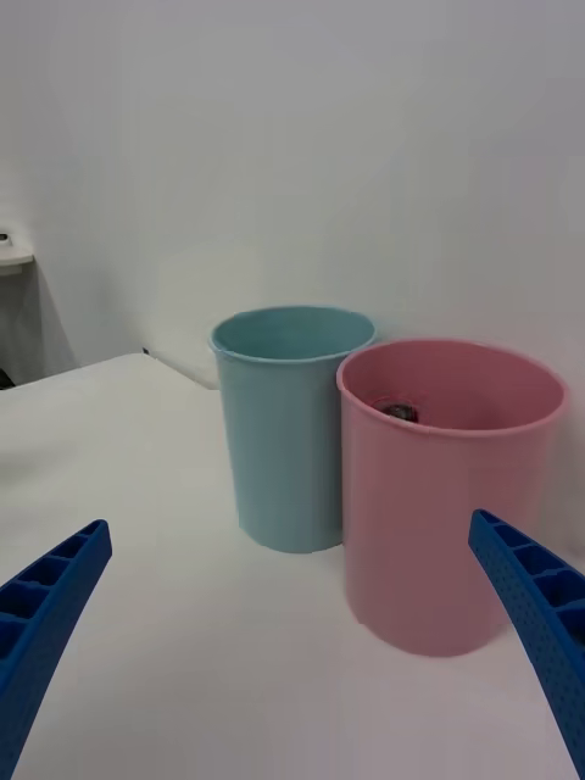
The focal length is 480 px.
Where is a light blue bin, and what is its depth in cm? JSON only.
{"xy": [288, 427], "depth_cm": 42.9}
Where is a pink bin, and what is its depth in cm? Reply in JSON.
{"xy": [450, 524], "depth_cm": 32.6}
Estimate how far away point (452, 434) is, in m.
0.289
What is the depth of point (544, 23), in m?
0.317
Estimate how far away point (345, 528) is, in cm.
42.0
